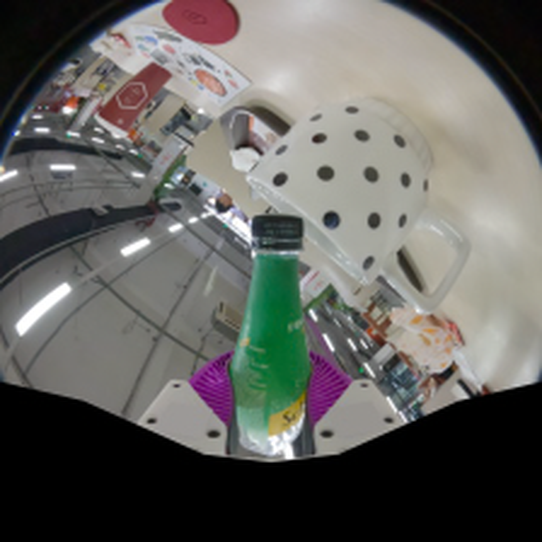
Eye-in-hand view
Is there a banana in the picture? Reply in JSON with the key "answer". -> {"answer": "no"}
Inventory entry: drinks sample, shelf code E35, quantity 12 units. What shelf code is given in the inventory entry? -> The shelf code is E35.
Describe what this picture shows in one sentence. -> A gripper with purple finger pads holds a green bottle with a dark cap, next to a white mug with dark polka dots, in a wide fisheye view of a bright indoor space.
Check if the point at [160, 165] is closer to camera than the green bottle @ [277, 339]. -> No
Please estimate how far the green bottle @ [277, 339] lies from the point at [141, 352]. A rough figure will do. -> 372 cm
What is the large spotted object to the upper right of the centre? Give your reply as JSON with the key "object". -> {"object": "mug"}
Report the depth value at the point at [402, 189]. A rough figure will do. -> 9 cm
